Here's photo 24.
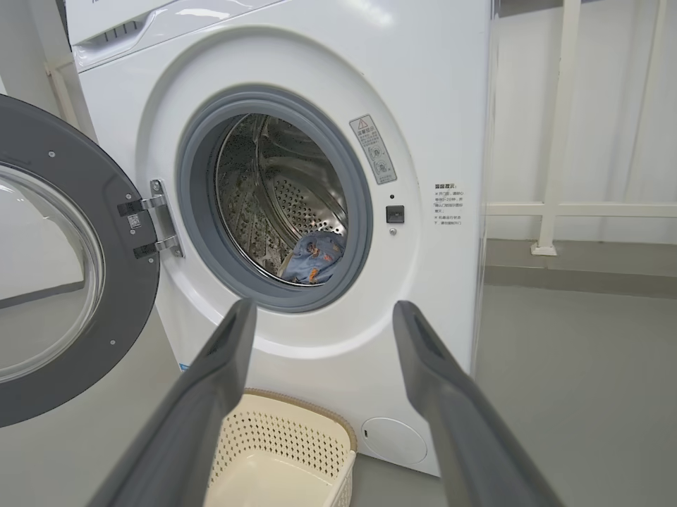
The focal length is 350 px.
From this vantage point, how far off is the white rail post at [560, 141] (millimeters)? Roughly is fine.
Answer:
~960 millimetres.
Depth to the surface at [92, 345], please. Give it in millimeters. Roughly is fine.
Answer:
~491 millimetres.
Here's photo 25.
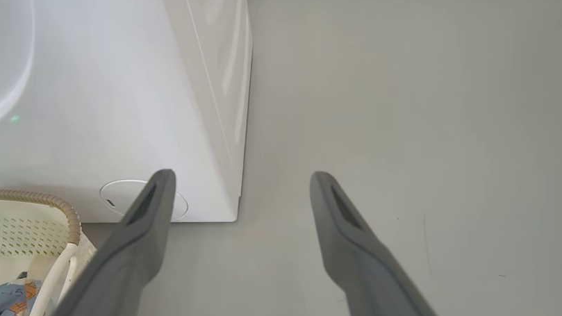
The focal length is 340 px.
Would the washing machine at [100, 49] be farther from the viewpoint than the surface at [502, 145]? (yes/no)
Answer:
No.
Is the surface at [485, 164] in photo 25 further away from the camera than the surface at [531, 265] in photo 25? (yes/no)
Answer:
Yes.
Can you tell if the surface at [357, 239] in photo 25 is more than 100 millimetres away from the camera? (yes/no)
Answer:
No.
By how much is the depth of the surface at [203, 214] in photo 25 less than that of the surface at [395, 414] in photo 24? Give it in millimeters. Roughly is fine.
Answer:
110 millimetres.
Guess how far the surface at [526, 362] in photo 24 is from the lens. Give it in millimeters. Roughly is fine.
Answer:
~780 millimetres.
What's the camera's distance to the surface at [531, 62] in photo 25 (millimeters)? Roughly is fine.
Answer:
~573 millimetres.
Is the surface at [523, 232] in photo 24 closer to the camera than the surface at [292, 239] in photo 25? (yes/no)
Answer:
No.
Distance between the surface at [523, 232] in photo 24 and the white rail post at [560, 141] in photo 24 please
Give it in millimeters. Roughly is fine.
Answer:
~304 millimetres.
